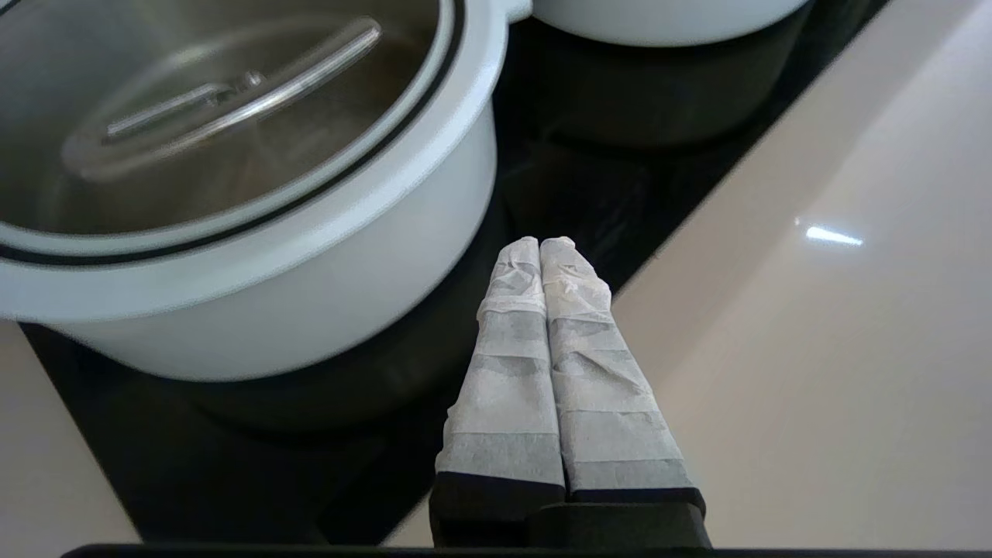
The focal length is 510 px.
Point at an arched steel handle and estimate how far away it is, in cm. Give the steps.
Position in the image: (108, 149)
Endpoints: (68, 167), (376, 42)
Apparent size = √((376 - 68)² + (167 - 42)²) = 332 px
True size ≈ 23.4 cm
Distance = focal length · true size / apparent size = 510 · 23.4 / 332 = 35.9 cm
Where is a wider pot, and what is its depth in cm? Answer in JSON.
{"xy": [215, 297], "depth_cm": 20.0}
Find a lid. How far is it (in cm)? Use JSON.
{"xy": [194, 115], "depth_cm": 38.3}
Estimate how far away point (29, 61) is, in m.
0.322
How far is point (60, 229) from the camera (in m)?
0.321
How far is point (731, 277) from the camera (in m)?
0.319
